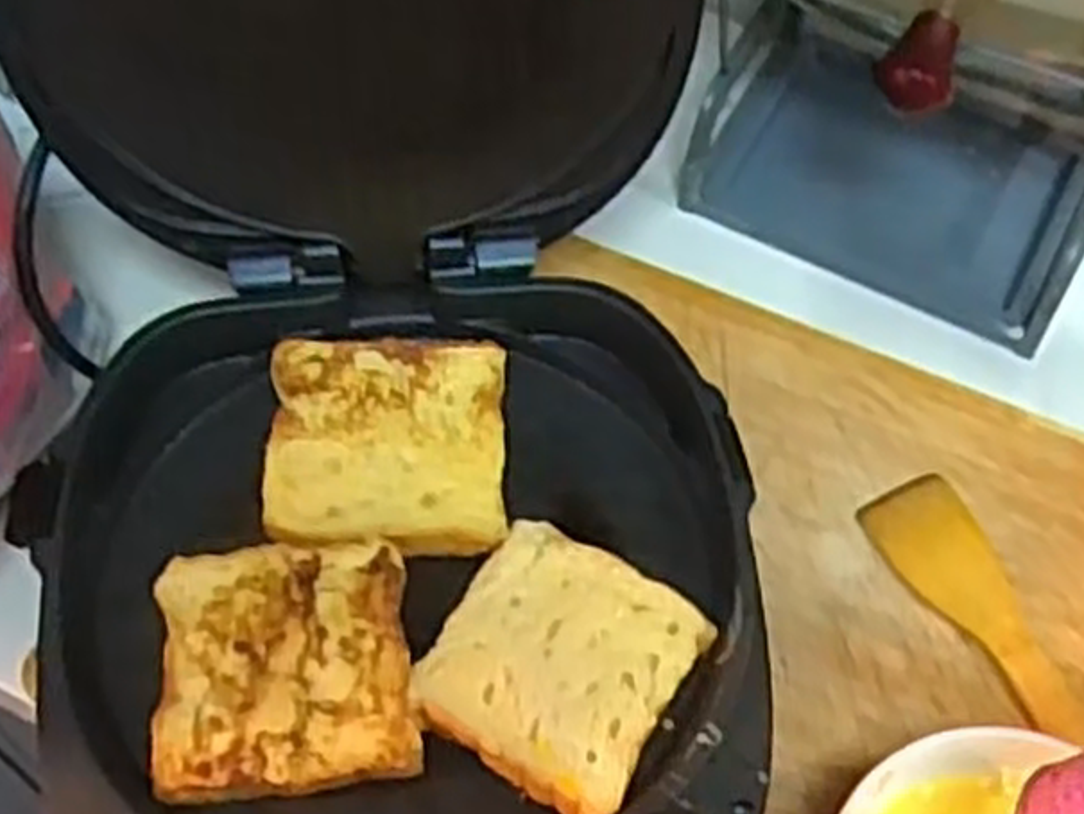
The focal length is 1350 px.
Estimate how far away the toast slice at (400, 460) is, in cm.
60.4
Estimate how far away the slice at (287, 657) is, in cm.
54.5
